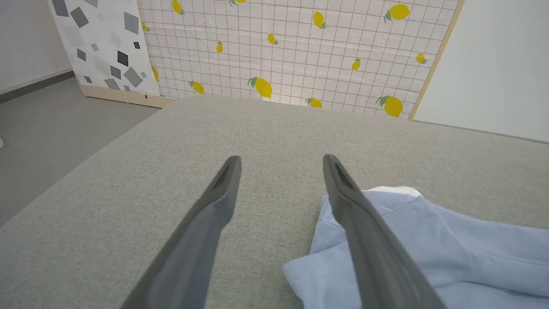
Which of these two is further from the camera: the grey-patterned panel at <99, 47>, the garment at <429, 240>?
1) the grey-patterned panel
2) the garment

1)

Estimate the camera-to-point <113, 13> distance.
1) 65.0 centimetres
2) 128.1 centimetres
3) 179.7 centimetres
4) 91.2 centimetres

4)

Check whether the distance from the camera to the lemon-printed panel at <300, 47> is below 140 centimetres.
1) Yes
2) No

1)

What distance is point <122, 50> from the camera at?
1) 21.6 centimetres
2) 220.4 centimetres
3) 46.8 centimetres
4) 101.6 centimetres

4)

